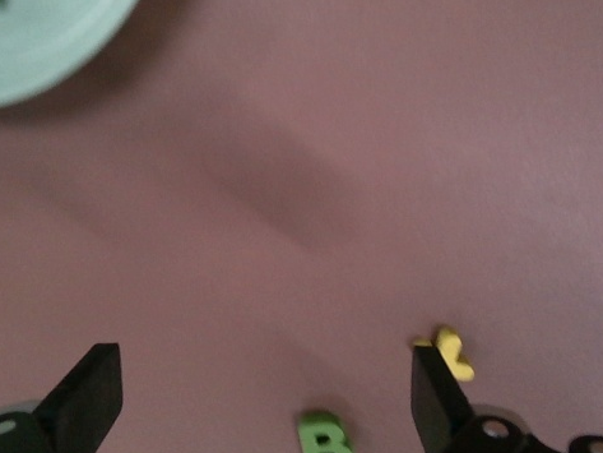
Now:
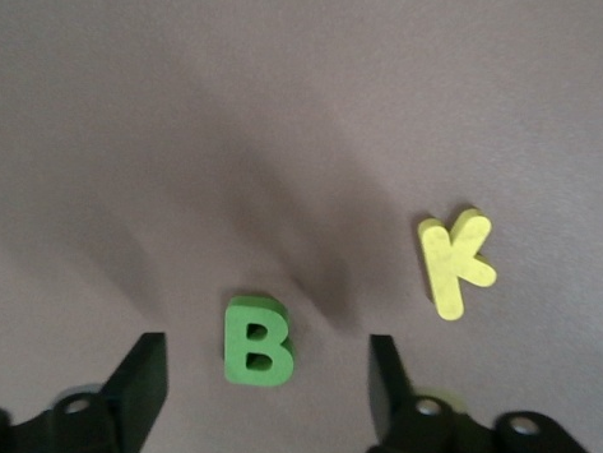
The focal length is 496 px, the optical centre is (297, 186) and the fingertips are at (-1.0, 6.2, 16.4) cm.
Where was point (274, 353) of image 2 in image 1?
[338, 451]
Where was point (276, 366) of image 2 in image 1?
out of view
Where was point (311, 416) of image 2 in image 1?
out of view
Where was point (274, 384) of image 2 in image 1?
out of view
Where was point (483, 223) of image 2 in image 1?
[456, 343]
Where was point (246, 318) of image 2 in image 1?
[313, 431]
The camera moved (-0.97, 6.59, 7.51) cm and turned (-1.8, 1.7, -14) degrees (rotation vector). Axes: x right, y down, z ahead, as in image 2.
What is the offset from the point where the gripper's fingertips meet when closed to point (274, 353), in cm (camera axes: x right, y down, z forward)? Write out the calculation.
Match in image 1: (338, 451)
Lens distortion: small
With the camera's turn undone = (338, 451) rotated by (1.8, -1.7, 14) degrees = (260, 432)
Disparity in y = 432 - 353 = 79 px
Pixels from centre = 432 - 186 = 246 px
Depth = (focal length · move down - pixels from centre · move ahead) / disparity = (496 · 6.59 - 246 · 7.51) / 79 = (3268.64 - 1847.46) / 79 = 1421.18 / 79 = 18.0 cm
Right of the camera = (x - centre x) · depth / focal length = (274 - 297) · 18.0 / 496 = -0.8 cm
Down from the camera = (y - centre y) · depth / focal length = (353 - 186) · 18.0 / 496 = 6.1 cm
From the fingertips = (right, down, depth) - fingertips = (-0.8, 6.1, 18.0) - (-1.0, 6.2, 16.4) = (0.2, -0.1, 1.6) cm
Would closing now pinch that exact spot? no
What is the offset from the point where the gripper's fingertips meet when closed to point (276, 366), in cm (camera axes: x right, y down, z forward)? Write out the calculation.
Match in image 1: out of view, so can't triangulate
Estimated depth ≈ 17.4 cm
Right of the camera = (x - centre x) · depth / focal length = (276 - 297) · 17.4 / 496 = -0.7 cm
Down from the camera = (y - centre y) · depth / focal length = (366 - 186) · 17.4 / 496 = 6.3 cm
From the fingertips = (right, down, depth) - fingertips = (-0.7, 6.3, 17.4) - (-1.0, 6.2, 16.4) = (0.3, 0.1, 1.0) cm
Would closing now pinch that exact spot? maybe
